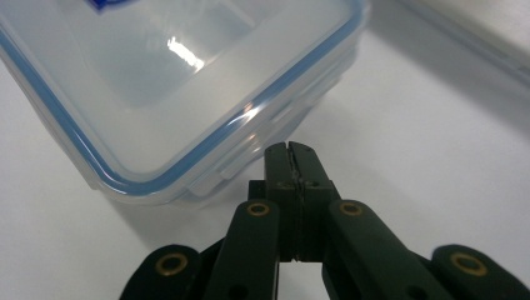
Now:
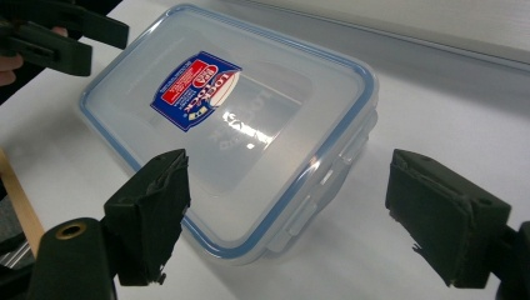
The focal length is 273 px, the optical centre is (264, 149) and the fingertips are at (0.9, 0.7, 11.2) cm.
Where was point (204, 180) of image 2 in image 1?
[115, 84]
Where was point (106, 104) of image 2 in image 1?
out of view
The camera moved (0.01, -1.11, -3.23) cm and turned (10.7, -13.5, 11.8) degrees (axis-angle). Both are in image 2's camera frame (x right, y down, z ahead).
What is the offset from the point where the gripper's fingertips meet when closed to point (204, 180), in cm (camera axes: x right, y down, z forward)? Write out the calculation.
Same point in image 1: (115, 84)
Lens distortion: small
Corrected for the turn = (115, 84) rotated by (-10.7, 13.5, -11.8) degrees = (188, 162)
Shift in y = 162 - 180 = -18 px
Pixels from centre = 162 - 149 = 13 px
Depth = (focal length * move down - pixels from centre * move ahead) / shift = (273 * (-1.11) - 13 * (-3.23)) / (-18) = (-303.03 - (-41.99)) / (-18) = -261.04 / (-18) = 14.5 cm
Right of the camera = (x - centre x) * depth / focal length = (204 - 264) * 14.5 / 273 = -3.2 cm
Down from the camera = (y - centre y) * depth / focal length = (180 - 149) * 14.5 / 273 = 1.6 cm
From the fingertips = (right, down, depth) - fingertips = (-3.2, 1.6, 14.5) - (0.9, 0.7, 11.2) = (-4.1, 0.9, 3.3) cm
If I closed now, would that point be between the fingertips? no
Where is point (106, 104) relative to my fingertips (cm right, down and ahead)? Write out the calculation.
Same point in image 1: out of view, so can't triangulate
Estimated depth ~ 19.8 cm
Right of the camera = (x - centre x) * depth / focal length = (106 - 264) * 19.8 / 273 = -11.5 cm
Down from the camera = (y - centre y) * depth / focal length = (104 - 149) * 19.8 / 273 = -3.3 cm
From the fingertips = (right, down, depth) - fingertips = (-11.5, -3.3, 19.8) - (0.9, 0.7, 11.2) = (-12.4, -4.0, 8.6) cm
If I closed now, would that point be between the fingertips? no
